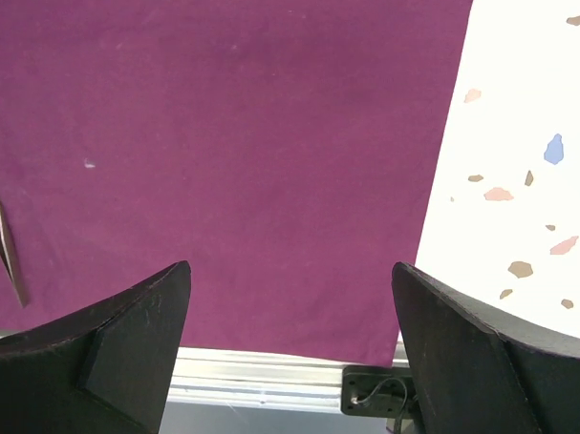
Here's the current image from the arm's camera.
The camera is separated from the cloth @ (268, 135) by 25.9 cm.
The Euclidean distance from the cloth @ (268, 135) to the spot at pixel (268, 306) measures 15.6 cm.
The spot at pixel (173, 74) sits 24.5 cm from the camera.
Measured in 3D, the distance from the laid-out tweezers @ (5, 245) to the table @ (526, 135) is 42.0 cm.
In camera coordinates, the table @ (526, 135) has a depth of 24.3 cm.
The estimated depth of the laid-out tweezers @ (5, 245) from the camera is 32.8 cm.
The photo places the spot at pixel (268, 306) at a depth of 33.6 cm.
